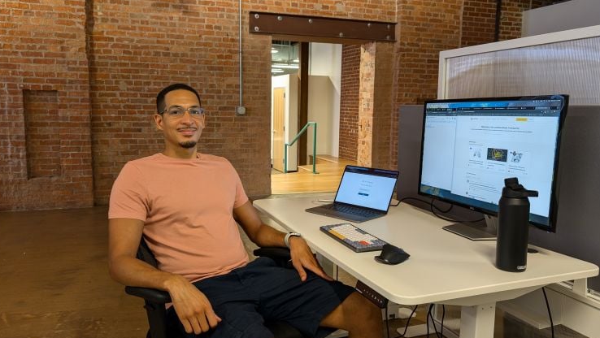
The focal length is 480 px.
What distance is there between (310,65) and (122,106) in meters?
6.21

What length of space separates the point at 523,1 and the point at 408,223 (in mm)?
6421

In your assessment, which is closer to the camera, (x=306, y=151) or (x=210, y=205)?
(x=210, y=205)

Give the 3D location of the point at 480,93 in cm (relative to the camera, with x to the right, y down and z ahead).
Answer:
(86, -36, 232)

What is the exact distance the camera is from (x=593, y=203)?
61.9 inches

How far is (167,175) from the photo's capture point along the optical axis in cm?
174

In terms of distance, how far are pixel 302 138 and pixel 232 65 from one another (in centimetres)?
353

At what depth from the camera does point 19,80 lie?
506 cm

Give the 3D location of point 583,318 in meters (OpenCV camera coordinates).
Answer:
(0.93, 0.49, 1.58)

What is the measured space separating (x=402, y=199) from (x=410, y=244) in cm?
82

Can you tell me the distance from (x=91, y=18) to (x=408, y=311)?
4632 mm

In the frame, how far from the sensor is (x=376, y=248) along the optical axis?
1.55 metres

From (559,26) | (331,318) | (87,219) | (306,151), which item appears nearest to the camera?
(331,318)

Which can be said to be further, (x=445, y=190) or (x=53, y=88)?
(x=53, y=88)

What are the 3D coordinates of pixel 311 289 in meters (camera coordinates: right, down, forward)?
(0.04, 0.42, 1.65)

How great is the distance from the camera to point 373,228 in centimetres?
183

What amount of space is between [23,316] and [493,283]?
256 cm

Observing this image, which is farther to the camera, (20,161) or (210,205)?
(20,161)

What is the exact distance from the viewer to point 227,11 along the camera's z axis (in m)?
5.74

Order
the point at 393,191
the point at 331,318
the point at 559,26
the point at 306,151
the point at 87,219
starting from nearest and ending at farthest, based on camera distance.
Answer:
1. the point at 331,318
2. the point at 393,191
3. the point at 87,219
4. the point at 559,26
5. the point at 306,151

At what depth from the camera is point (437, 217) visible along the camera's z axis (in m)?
2.04

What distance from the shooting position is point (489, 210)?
165 centimetres

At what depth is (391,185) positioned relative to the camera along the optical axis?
206 cm
